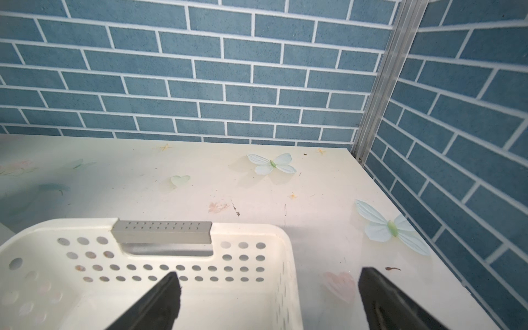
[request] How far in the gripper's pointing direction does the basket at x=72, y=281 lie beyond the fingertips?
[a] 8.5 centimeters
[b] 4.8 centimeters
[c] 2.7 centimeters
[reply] [b]
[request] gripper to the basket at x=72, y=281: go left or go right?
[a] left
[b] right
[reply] [a]
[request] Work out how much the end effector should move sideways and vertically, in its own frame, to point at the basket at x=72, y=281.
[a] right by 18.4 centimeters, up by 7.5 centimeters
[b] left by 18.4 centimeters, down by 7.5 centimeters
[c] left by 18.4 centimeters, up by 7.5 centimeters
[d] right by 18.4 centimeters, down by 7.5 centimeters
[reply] [b]
